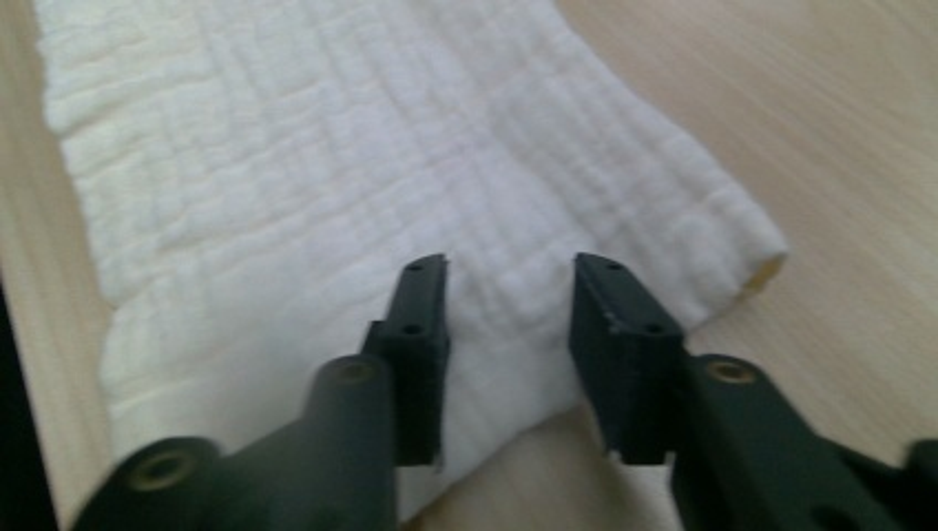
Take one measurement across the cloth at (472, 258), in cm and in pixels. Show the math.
Real size ≈ 14.7 cm
Edge pixels: (94, 258), (773, 258)
Size in the image = 773 − 94 = 679 px
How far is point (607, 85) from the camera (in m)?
0.116
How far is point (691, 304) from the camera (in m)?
0.092
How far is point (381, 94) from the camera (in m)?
0.141
